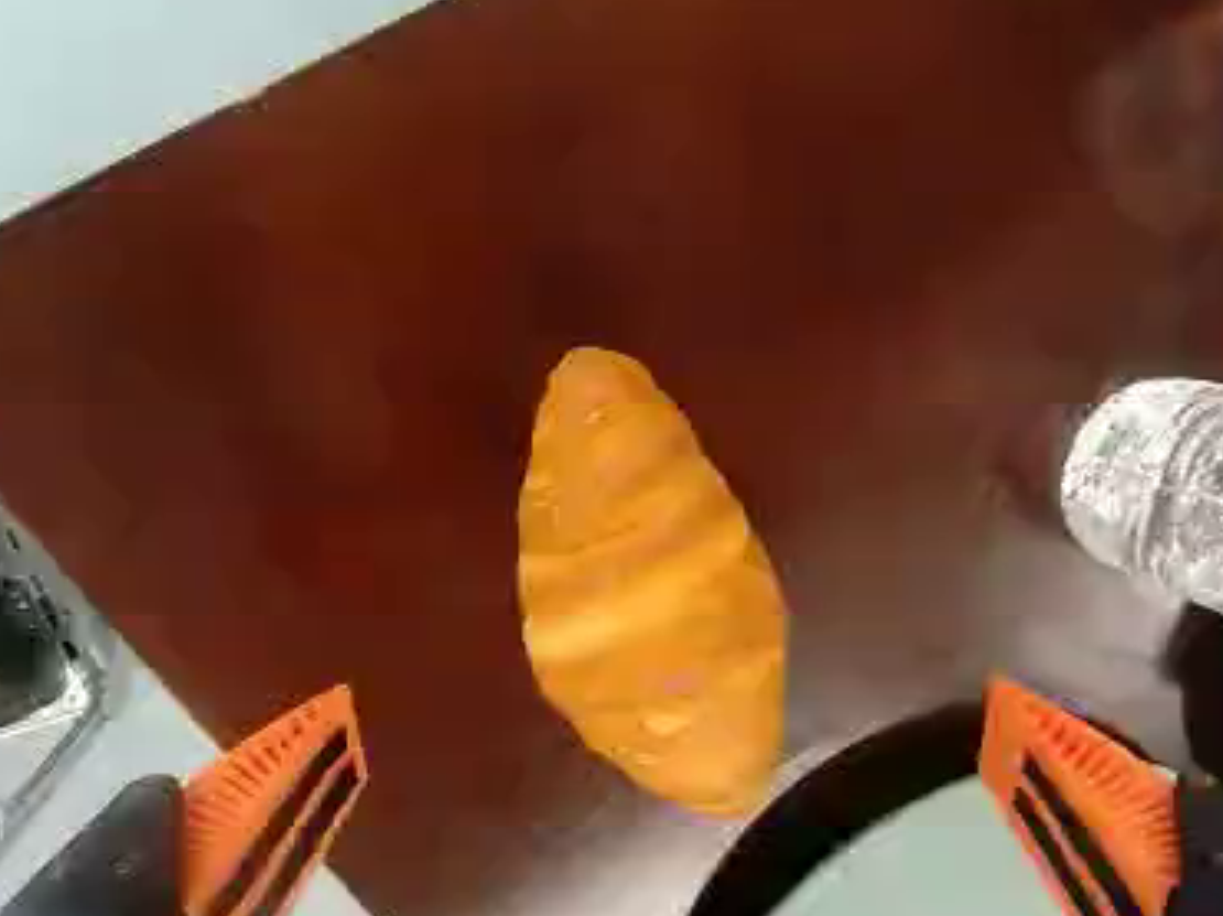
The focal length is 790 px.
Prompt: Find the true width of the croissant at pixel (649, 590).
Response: 6.4 cm

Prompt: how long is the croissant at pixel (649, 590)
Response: 10.9 cm

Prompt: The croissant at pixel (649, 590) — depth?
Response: 18.6 cm

